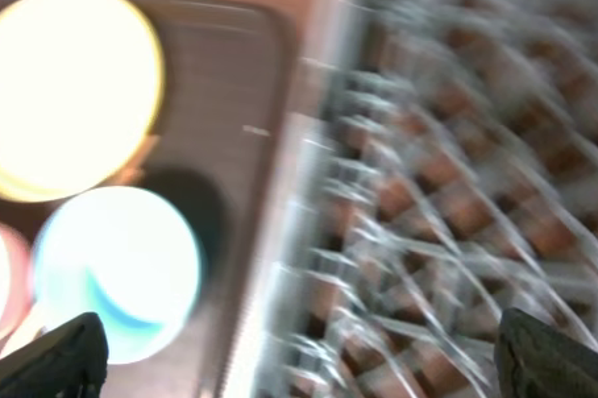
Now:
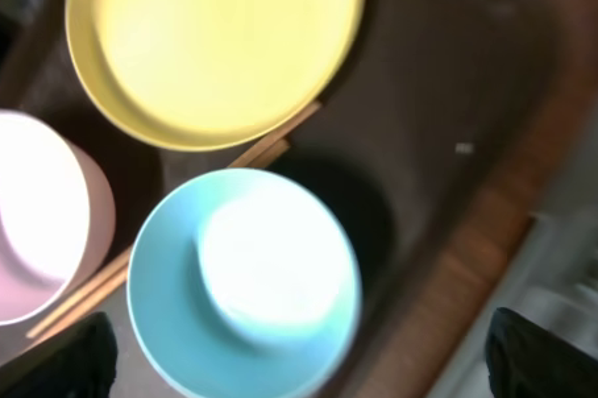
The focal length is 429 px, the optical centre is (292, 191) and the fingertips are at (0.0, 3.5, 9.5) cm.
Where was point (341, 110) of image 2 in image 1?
[173, 135]
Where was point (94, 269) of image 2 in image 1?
[17, 317]
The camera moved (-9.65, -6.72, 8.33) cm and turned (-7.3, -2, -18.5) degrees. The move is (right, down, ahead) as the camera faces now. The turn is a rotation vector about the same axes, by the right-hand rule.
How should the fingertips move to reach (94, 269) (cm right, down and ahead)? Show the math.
Same point in image 1: (17, 317)
Lens distortion: small
Corrected for the turn = (17, 317) rotated by (7.3, 2, 18.5) degrees = (25, 171)
Disparity in y = 171 - 269 = -98 px
Pixels from centre = 171 - 191 = -20 px
Depth = (focal length · move down - pixels from centre · move ahead) / disparity = (429 · (-6.72) - (-20) · 8.33) / (-98) = (-2882.88 - (-166.6)) / (-98) = -2716.28 / (-98) = 27.7 cm
Right of the camera = (x - centre x) · depth / focal length = (94 - 292) · 27.7 / 429 = -12.8 cm
Down from the camera = (y - centre y) · depth / focal length = (269 - 191) · 27.7 / 429 = 5.0 cm
Offset = (right, down, depth) - fingertips = (-12.8, 5.0, 27.7) - (0.0, 3.5, 9.5) = (-12.8, 1.5, 18.2) cm
Between the fingers? no
